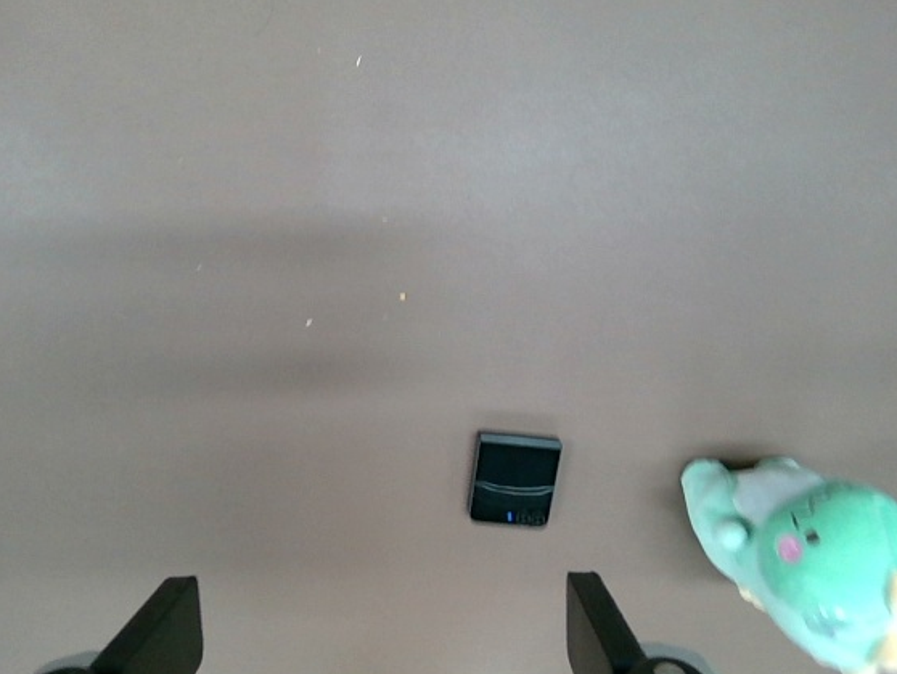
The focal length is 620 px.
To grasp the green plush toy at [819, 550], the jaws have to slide right.
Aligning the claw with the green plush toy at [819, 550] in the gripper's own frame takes 0.264m right and 0.088m down.
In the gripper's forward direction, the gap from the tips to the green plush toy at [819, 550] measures 0.218m.
